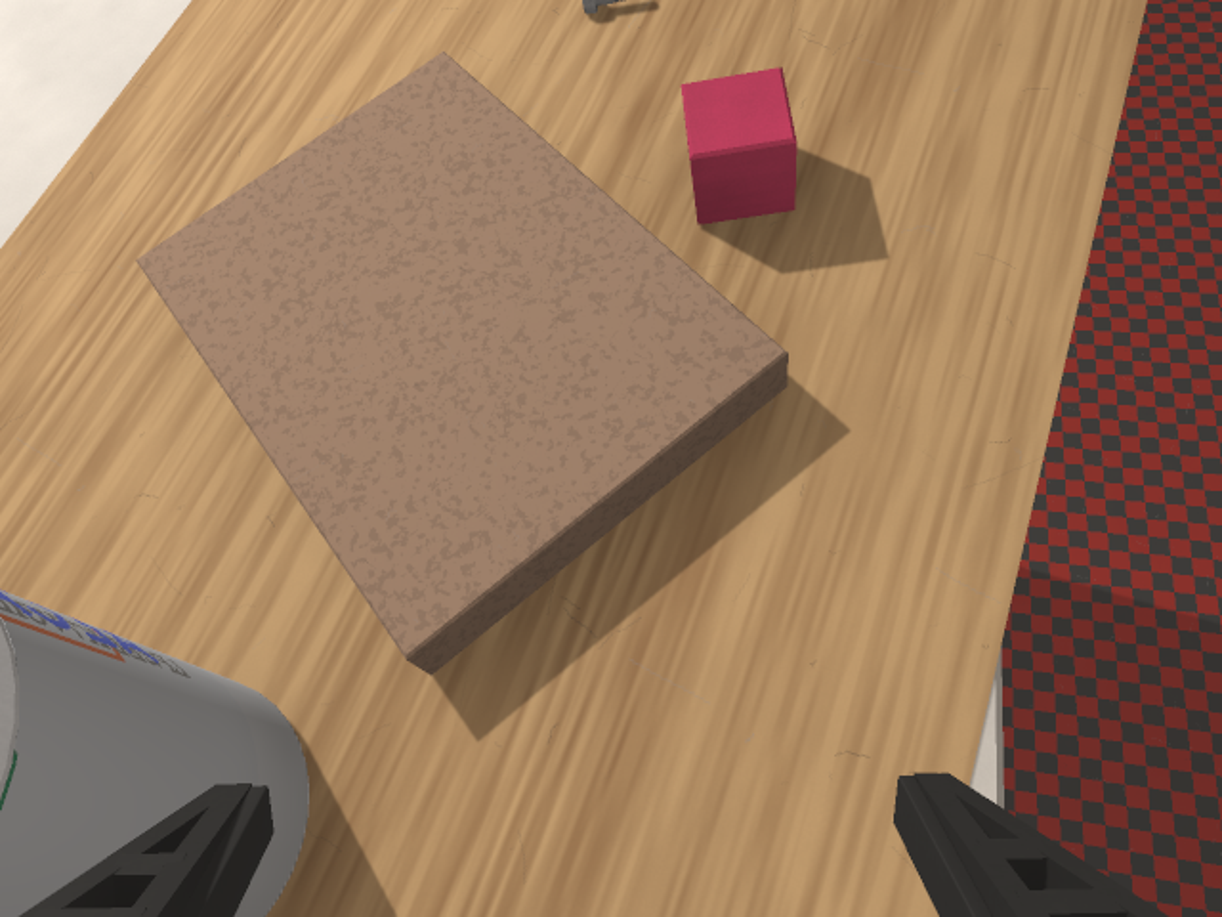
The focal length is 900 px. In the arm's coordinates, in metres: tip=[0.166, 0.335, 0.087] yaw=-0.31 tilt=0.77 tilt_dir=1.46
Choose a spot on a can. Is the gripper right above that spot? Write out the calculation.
Can: at (125, 753)
Where the gripper would land if lowered straight down: (676, 845)
Error right in the image ≈ -0.094 m
Error up in the image ≈ 0.015 m
Image right, in the arm's axes = (cos(yaw), sin(yaw)) = (cos(-0.31), sin(-0.31)) = (0.952, -0.305)
Image up, in the arm's axes = (-sin(yaw), cos(yaw)) = (0.305, 0.952)
Move = error right × image right + error up × image up = -0.094 × (0.952, -0.305) + 0.015 × (0.305, 0.952) = (-0.085, 0.043) m
Goal = tip + move = (0.166, 0.335) + (-0.085, 0.043) = (0.081, 0.378) m
Distance to move = √((-0.085)² + 0.043²) = 0.095 m
Lined up (within 0.02 m)? 0.095 ≥ 0.02, so no
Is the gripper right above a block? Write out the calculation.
Block: at (741, 146)
Where the gripper would land if lowered straight down: (676, 845)
Error right in the image ≈ 0.033 m
Error up in the image ≈ 0.189 m
Image right, in the arm's axes = (cos(yaw), sin(yaw)) = (cos(-0.31), sin(-0.31)) = (0.952, -0.305)
Image up, in the arm's axes = (-sin(yaw), cos(yaw)) = (0.305, 0.952)
Move = error right × image right + error up × image up = 0.033 × (0.952, -0.305) + 0.189 × (0.305, 0.952) = (0.089, 0.170) m
Goal = tip + move = (0.166, 0.335) + (0.089, 0.170) = (0.255, 0.505) m
Distance to move = √(0.089² + 0.170²) = 0.192 m
Lined up (within 0.02 m)? 0.192 ≥ 0.02, so no
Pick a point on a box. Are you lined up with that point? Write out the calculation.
Box: at (457, 352)
Where the gripper would land if lowered straight down: (676, 845)
Error right in the image ≈ -0.056 m
Error up in the image ≈ 0.135 m
Image right, in the arm's axes = (cos(yaw), sin(yaw)) = (cos(-0.31), sin(-0.31)) = (0.952, -0.305)
Image up, in the arm's axes = (-sin(yaw), cos(yaw)) = (0.305, 0.952)
Move = error right × image right + error up × image up = -0.056 × (0.952, -0.305) + 0.135 × (0.305, 0.952) = (-0.012, 0.146) m
Goal = tip + move = (0.166, 0.335) + (-0.012, 0.146) = (0.154, 0.481) m
Distance to move = √((-0.012)² + 0.146²) = 0.146 m
Lined up (within 0.02 m)? 0.146 ≥ 0.02, so no
